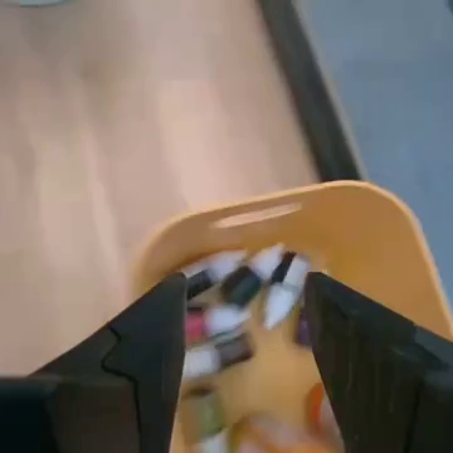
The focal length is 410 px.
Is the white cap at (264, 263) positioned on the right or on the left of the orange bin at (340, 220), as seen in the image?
left

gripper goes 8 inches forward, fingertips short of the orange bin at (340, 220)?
no

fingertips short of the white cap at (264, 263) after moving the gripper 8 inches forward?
no

